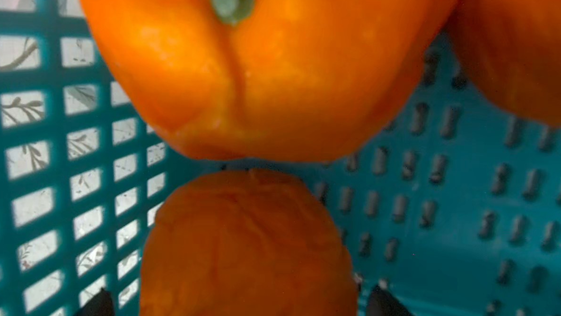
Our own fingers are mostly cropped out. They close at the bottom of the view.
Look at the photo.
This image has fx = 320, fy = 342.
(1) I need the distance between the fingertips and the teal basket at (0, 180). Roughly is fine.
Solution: 7 centimetres
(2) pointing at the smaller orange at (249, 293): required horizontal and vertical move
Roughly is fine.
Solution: right 0 centimetres / up 2 centimetres
